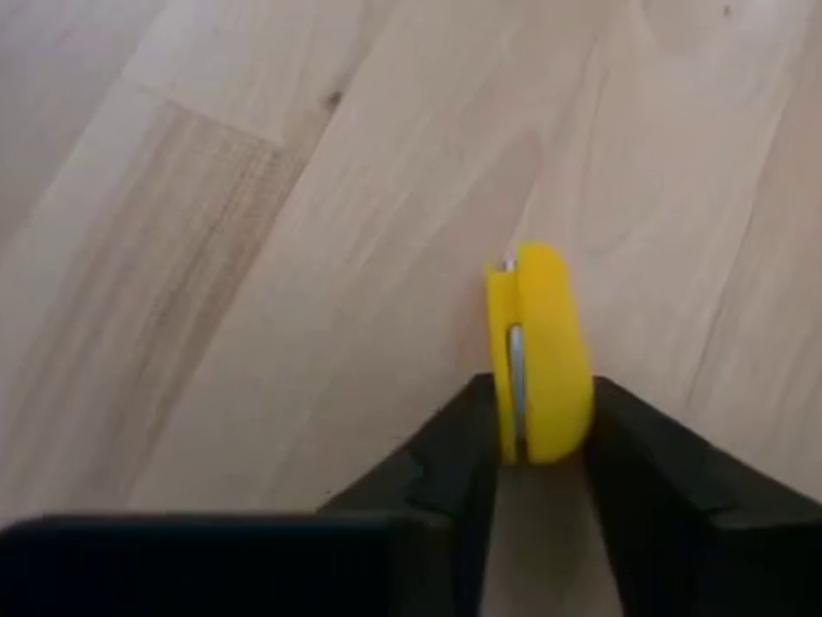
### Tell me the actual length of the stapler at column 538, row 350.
4.2 centimeters

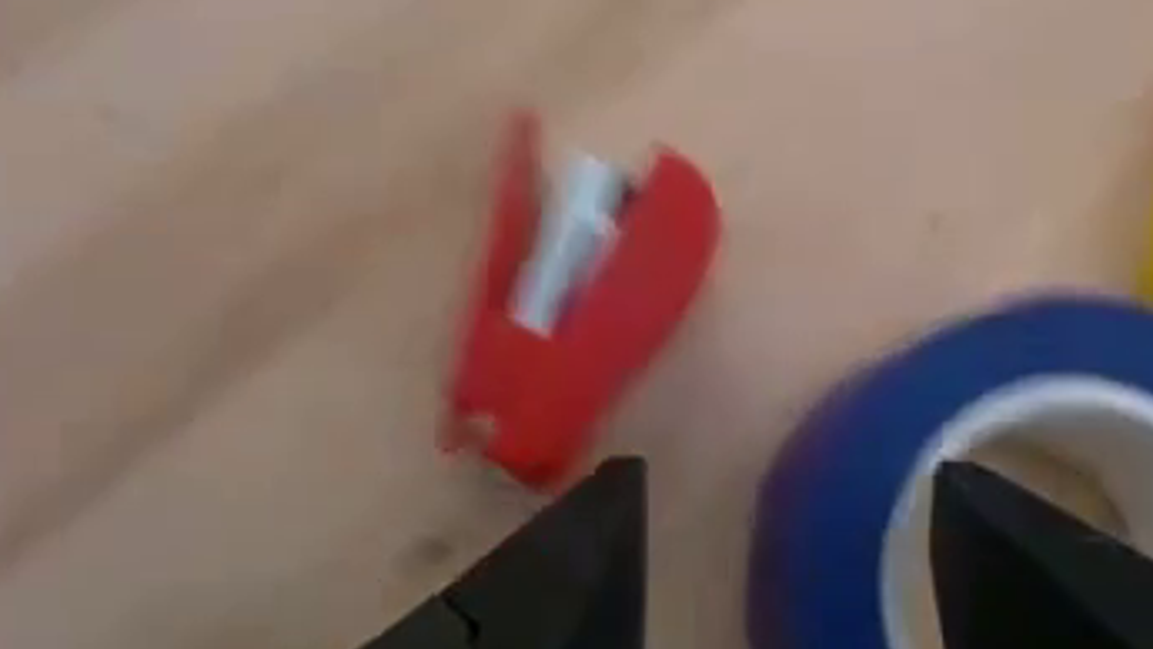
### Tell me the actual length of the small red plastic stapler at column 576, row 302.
3.5 centimeters

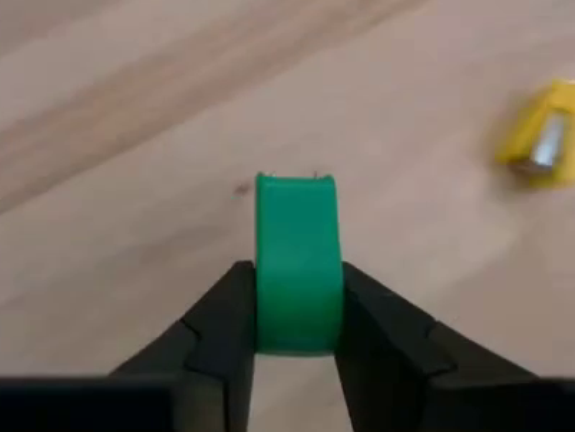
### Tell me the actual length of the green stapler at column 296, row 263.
3.6 centimeters

